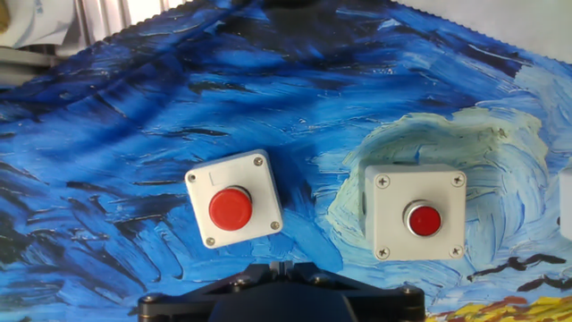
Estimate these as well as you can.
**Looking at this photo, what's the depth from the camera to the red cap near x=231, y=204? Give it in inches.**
About 12.6 in.

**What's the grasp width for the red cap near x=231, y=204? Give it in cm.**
The red cap near x=231, y=204: about 3.3 cm.

